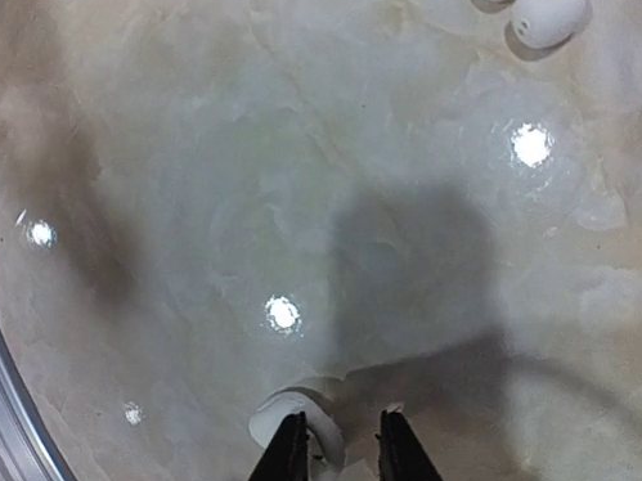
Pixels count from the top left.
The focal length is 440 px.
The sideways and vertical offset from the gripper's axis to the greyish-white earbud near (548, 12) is 48 millimetres to the right and 91 millimetres up.
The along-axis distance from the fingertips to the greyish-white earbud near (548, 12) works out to 34 millimetres.
